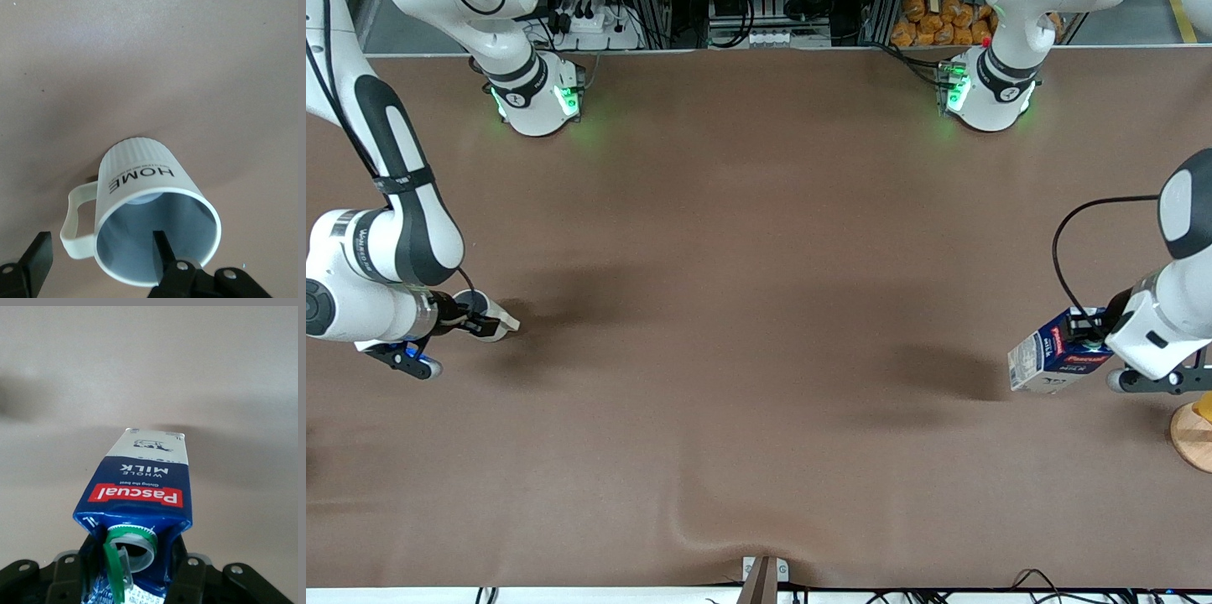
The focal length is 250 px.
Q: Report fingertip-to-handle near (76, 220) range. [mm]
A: 53
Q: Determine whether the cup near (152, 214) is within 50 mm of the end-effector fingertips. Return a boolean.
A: false
